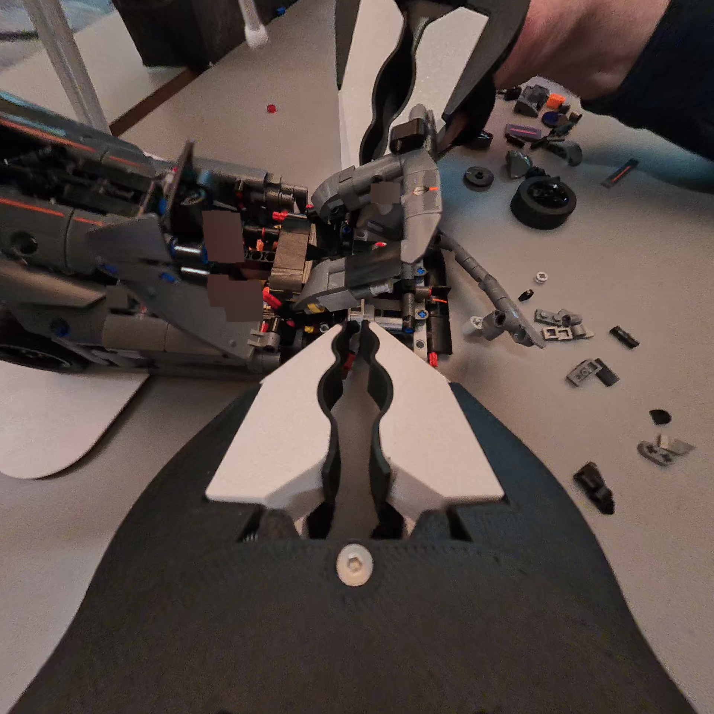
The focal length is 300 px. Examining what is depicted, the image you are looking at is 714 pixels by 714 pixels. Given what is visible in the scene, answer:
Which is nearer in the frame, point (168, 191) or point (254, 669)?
point (254, 669)

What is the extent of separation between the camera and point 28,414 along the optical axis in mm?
161

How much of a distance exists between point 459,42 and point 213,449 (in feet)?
0.643

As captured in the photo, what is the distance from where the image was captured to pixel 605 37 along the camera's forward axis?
18.0 centimetres

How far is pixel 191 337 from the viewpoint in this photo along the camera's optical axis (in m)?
0.132

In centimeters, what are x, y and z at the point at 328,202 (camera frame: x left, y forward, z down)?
(1.5, 15.2, -7.8)

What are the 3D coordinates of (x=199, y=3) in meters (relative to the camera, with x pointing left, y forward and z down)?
(0.147, 0.280, -0.330)

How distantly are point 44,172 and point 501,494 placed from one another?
19.2cm

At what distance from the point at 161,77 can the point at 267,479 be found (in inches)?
16.91

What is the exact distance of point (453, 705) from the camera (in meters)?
0.037

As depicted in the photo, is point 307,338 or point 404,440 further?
point 307,338

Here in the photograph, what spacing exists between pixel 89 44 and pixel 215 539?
21.10 inches

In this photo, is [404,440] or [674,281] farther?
[674,281]

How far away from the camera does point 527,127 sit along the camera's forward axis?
0.907 feet

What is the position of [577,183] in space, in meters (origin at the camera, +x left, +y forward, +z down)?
(-0.186, 0.252, -0.146)

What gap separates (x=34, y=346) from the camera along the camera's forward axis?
0.461ft

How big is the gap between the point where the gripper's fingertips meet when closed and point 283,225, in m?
0.071

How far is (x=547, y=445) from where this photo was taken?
0.162 metres

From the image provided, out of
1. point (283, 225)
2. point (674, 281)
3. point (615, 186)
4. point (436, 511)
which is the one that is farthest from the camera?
point (615, 186)

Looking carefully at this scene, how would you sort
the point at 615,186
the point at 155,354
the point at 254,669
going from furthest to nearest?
1. the point at 615,186
2. the point at 155,354
3. the point at 254,669

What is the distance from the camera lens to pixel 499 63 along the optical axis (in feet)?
0.455

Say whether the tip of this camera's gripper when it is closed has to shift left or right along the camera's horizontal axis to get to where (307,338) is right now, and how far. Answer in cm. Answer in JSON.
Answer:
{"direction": "left", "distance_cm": 2.6}

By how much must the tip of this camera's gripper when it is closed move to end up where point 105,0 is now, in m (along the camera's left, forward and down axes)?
(1.550, 1.697, -2.182)

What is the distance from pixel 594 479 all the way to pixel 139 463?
0.231 m

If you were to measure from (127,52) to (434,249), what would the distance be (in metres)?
0.412

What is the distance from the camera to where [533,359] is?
18.3cm

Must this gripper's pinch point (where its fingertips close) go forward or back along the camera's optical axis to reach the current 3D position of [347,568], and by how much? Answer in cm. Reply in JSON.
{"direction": "back", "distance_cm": 10.0}
